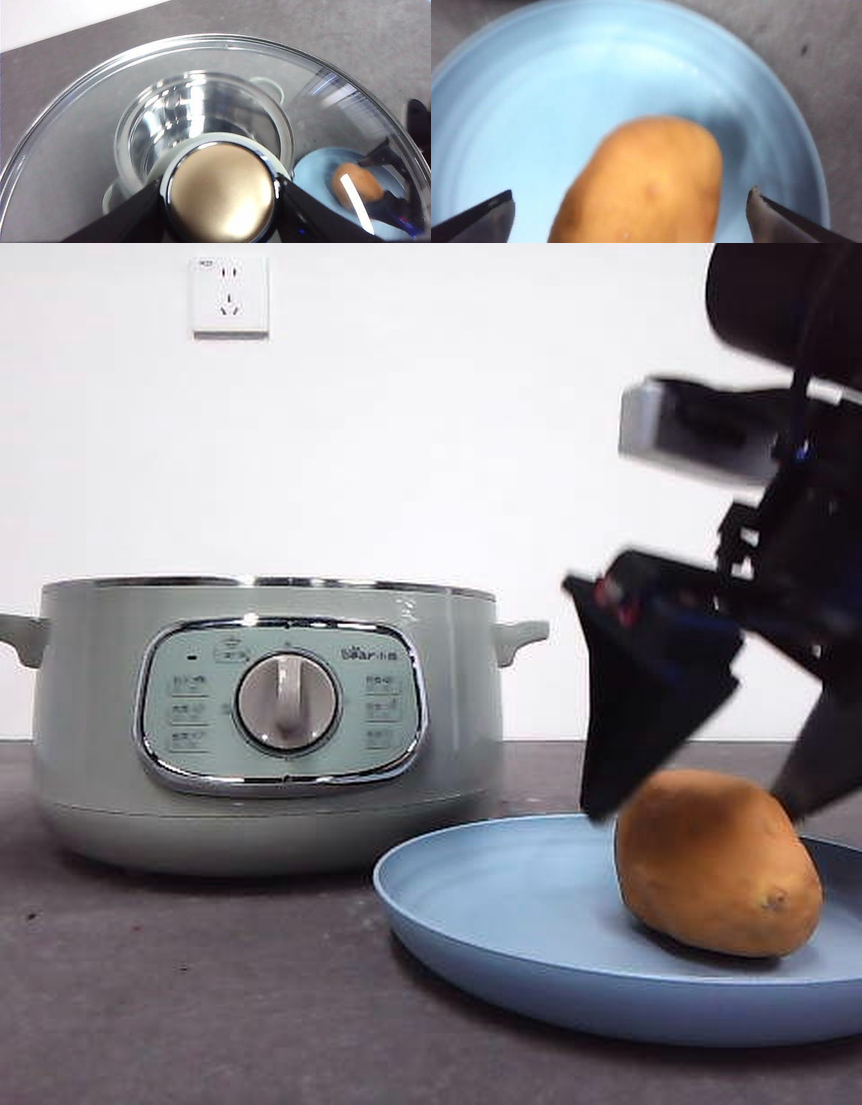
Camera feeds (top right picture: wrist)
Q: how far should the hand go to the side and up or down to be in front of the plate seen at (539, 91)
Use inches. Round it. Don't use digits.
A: Left: two inches, then up: one inch
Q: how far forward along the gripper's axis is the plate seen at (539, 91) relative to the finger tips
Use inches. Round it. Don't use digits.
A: Two inches
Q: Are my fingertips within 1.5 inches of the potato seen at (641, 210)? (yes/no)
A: Yes
